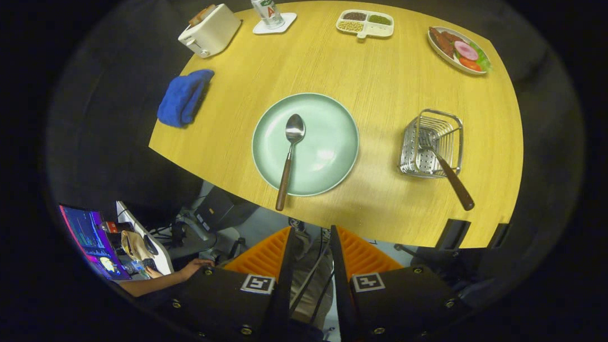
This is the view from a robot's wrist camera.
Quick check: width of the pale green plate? Approx. 21.0 cm
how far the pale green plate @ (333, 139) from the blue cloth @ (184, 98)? Approx. 41.6 cm
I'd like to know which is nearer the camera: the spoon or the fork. The fork
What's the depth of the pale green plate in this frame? Approx. 34.1 cm
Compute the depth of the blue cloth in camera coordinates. Approx. 38.9 cm
